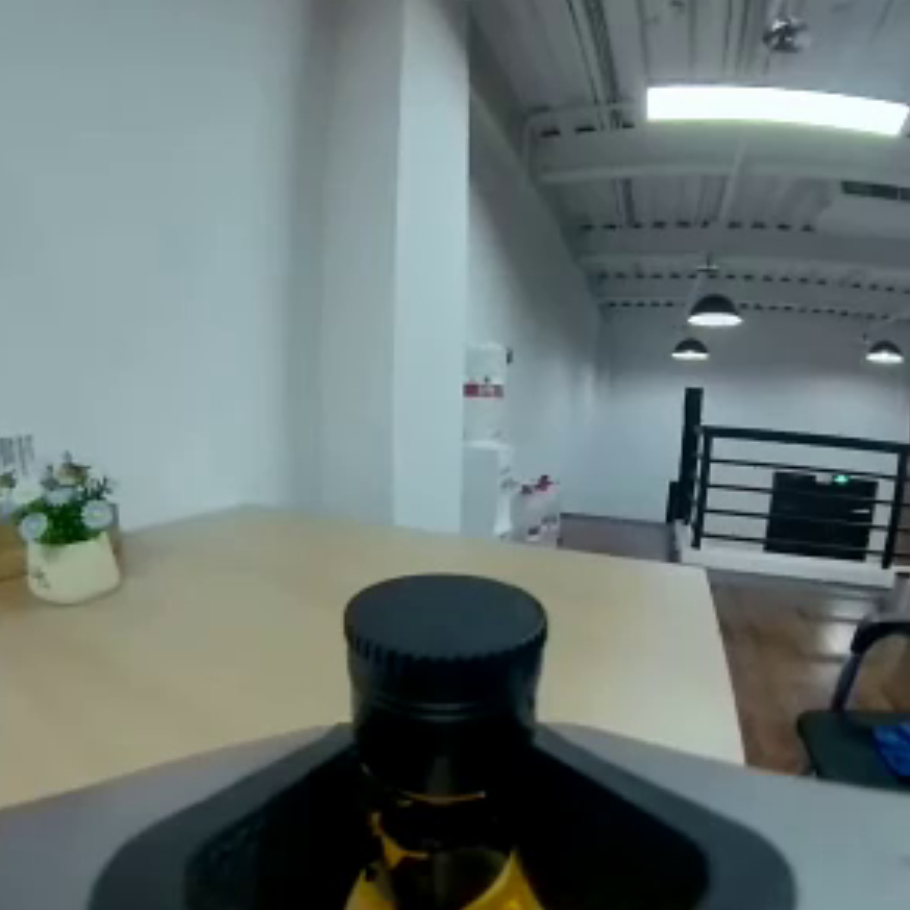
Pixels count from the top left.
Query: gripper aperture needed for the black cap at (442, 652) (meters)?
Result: 0.036 m
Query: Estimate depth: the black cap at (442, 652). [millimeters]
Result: 81 mm
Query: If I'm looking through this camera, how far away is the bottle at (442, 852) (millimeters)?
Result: 88 mm
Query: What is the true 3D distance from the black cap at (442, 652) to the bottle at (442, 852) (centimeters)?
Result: 5.1 cm
